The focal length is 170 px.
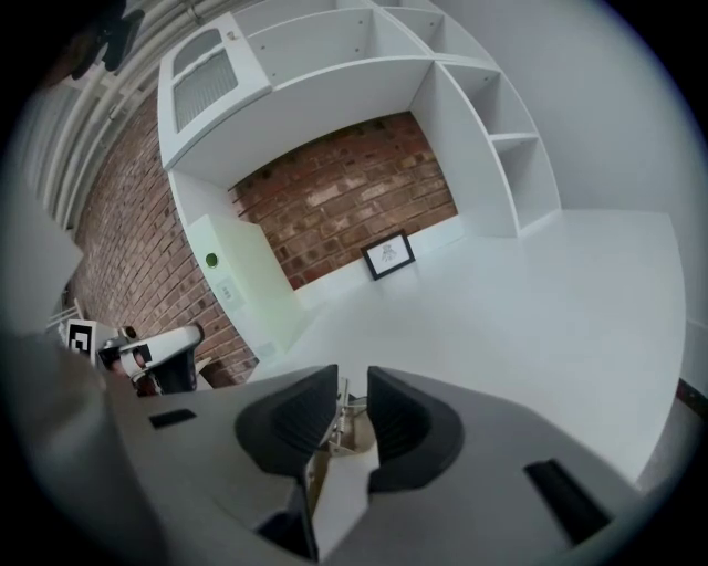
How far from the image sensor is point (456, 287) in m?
0.280

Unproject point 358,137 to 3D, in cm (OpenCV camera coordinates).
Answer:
(0.5, -53.9, 49.7)

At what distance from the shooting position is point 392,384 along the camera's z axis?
78mm

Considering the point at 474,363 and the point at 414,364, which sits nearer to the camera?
the point at 474,363

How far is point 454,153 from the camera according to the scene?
380 mm

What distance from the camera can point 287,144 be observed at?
15.70 inches

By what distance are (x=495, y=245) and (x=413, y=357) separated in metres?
0.381

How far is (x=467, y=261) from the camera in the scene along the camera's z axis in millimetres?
356

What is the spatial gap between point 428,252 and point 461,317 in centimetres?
38.4

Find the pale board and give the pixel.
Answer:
(331, 491)

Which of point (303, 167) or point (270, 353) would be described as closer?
point (270, 353)

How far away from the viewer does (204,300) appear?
1.936ft

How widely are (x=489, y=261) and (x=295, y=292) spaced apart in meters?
0.549

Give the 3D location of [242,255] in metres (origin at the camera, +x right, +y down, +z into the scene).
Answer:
(-0.248, -0.062, 0.318)

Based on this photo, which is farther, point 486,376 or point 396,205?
point 396,205

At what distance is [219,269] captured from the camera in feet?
0.848

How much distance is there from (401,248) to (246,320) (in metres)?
0.462

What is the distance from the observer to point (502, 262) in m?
0.272
